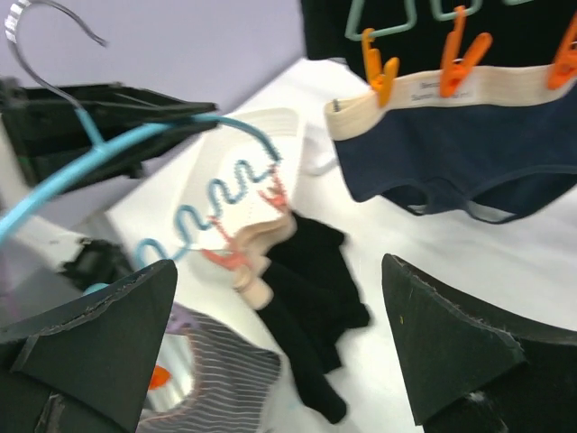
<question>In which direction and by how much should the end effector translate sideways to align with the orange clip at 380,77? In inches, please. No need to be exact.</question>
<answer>4 in to the right</answer>
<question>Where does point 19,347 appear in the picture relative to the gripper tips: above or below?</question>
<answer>below</answer>
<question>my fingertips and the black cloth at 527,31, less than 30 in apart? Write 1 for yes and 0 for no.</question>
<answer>1</answer>
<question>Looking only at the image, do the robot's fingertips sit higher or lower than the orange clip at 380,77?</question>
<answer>lower</answer>
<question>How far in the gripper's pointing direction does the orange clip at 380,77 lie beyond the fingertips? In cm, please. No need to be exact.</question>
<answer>25 cm</answer>
